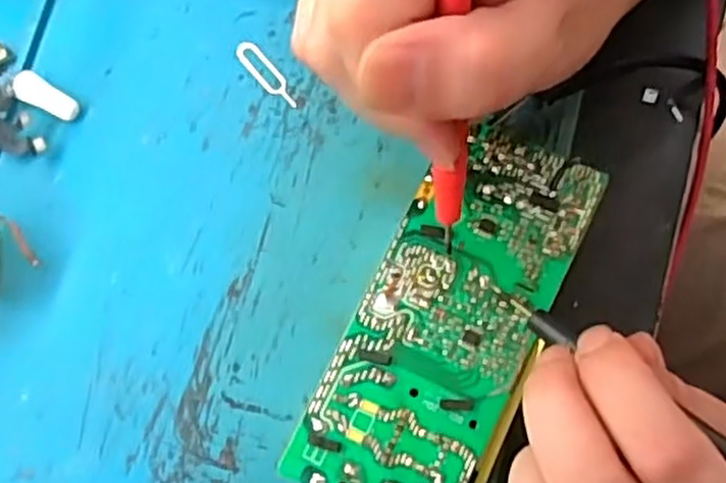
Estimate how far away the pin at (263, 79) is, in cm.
28.8
